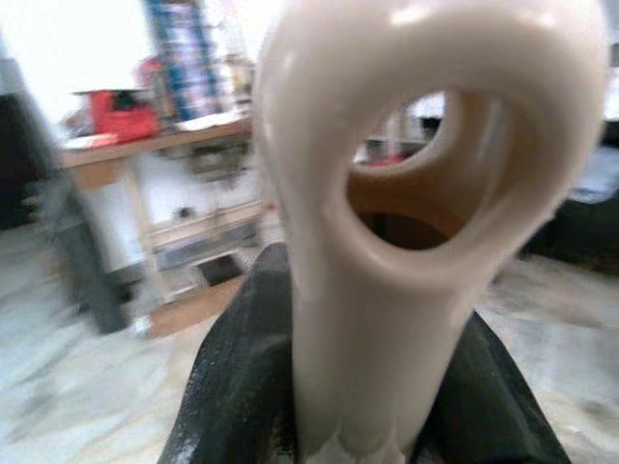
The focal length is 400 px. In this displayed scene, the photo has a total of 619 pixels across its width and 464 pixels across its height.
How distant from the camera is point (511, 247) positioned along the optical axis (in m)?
0.06

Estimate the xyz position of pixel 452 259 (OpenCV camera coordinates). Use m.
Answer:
(0.021, 0.004, 0.060)

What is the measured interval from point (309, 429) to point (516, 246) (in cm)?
4.4

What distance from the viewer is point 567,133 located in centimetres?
5.6

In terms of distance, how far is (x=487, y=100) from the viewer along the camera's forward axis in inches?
2.35

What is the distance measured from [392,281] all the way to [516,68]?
0.03 m

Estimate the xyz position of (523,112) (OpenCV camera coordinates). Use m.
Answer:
(0.030, -0.017, 0.056)

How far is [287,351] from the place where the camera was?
59 millimetres

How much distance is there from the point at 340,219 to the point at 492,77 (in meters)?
0.03

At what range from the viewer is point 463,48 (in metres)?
0.05

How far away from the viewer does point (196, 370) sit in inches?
2.51

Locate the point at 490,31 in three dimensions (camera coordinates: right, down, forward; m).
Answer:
(0.022, -0.025, 0.049)

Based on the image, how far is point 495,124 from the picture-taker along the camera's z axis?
0.202 feet

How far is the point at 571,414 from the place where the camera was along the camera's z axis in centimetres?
91.7

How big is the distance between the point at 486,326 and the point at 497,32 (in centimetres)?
4.9

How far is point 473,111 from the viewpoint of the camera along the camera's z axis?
0.06 metres

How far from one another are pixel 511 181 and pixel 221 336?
0.176ft
